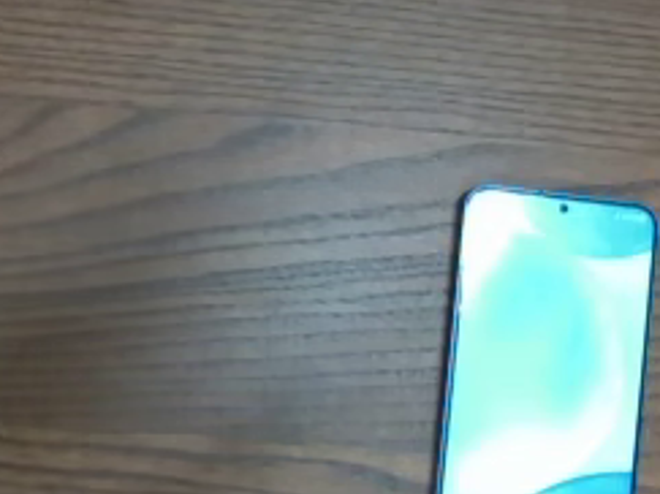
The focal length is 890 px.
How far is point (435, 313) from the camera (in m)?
0.333
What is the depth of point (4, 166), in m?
0.322
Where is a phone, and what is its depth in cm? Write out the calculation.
Pixel: (555, 253)
Edges: (447, 396), (640, 413)
Apparent size = sqrt((640 - 447)^2 + (413 - 396)^2) = 194 px
Real size ≈ 7.3 cm
Depth = focal length * real size / apparent size = 890 * 7.3 / 194 = 33.5 cm
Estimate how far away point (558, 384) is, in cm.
32.8
